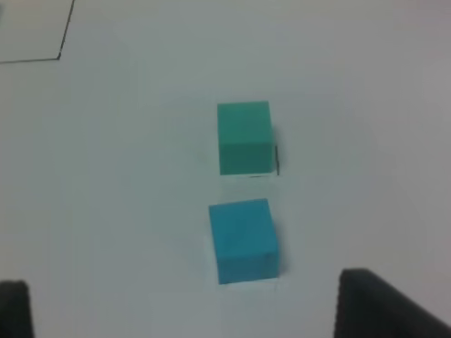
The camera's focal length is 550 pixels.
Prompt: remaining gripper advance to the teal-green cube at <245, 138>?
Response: 28.6 centimetres

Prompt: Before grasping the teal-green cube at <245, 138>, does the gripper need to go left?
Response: nope

